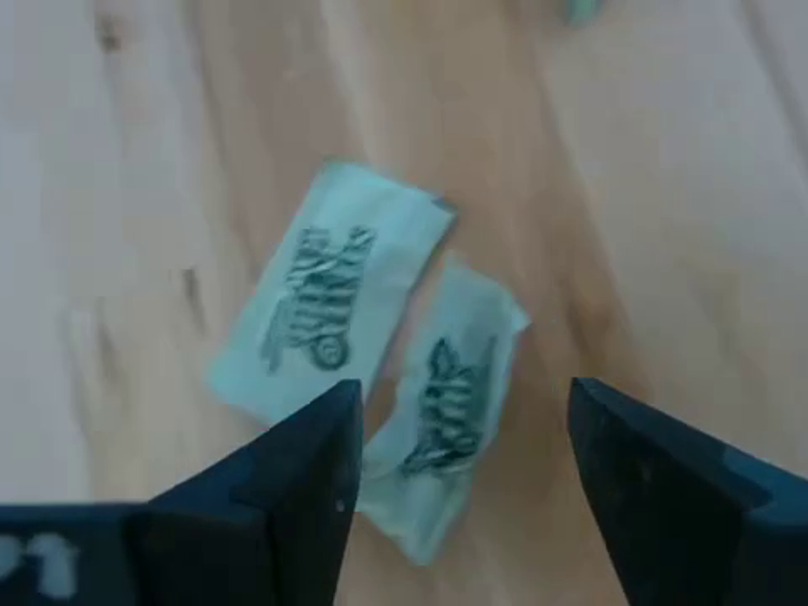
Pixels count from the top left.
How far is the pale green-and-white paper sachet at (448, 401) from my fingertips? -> 0.8 cm
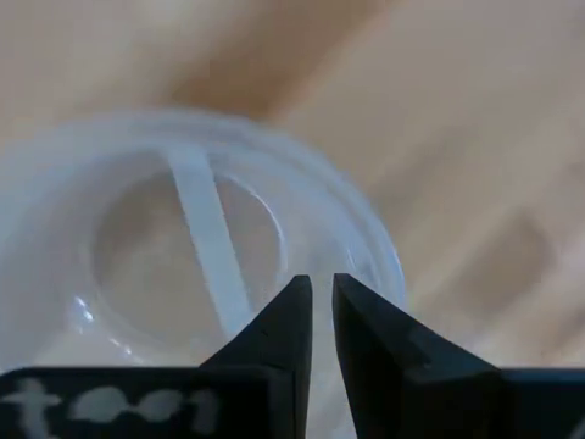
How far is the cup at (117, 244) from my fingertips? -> 7.3 cm
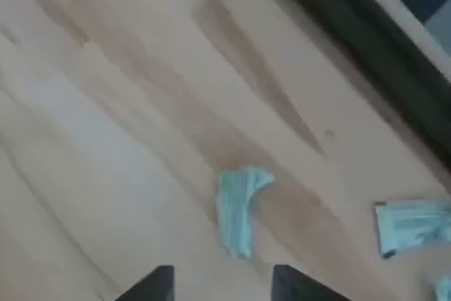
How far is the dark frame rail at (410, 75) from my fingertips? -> 17.0 cm
